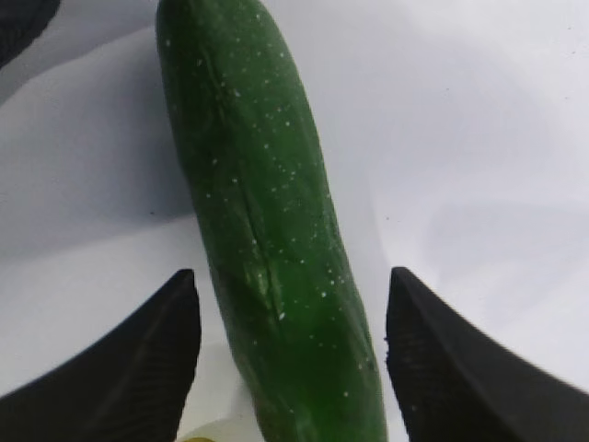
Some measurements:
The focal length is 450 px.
Roughly how much farther back than point [197, 94] is point [501, 52]? Tell me briefly.
Estimated 7.7 cm.

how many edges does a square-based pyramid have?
A square-based pyramid has eight edges.

Which is closer: the cucumber at [263, 229], point [535, 250]? Tell me briefly.
Looks like the cucumber at [263, 229].

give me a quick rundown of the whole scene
A long dark green cucumber lies on a plain white surface, running from the top of the view down between two black gripper fingers. A dark shape shows in the top left corner, and part of something pale and yellowish is visible at the bottom edge. The image is a bit blurry.

Which is closer to the camera if you compare point [312, 405] and point [202, 421]? Answer in a sentence.
That would be point [312, 405].

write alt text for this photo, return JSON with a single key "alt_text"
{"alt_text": "Slightly blurry close-up of a dark green cucumber on a white surface, between two black gripper fingers."}

Give me the depth of point [341, 401]. Tell me briefly.
About 11.5 cm.

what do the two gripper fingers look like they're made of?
They look like dark plastic or rubber, though the photo is too blurry to be certain.

